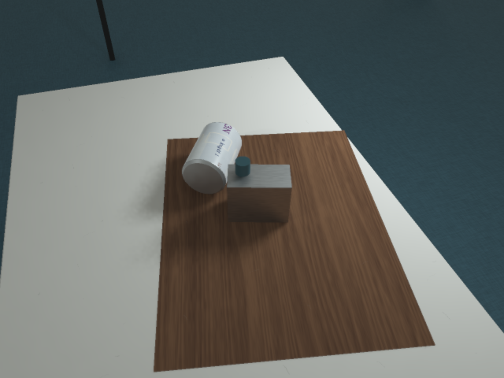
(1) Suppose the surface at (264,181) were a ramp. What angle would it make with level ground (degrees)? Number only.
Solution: 0
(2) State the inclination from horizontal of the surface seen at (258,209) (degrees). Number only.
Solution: 90
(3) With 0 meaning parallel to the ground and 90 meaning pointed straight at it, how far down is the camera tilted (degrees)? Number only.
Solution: 45
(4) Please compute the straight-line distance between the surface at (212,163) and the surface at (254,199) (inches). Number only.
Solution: 3.5
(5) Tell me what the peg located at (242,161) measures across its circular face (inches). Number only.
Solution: 0.9
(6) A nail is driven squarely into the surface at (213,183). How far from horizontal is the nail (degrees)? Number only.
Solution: 0
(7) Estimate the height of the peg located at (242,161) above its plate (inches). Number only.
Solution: 0.8
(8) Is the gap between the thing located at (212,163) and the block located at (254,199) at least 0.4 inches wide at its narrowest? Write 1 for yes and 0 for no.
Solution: 0
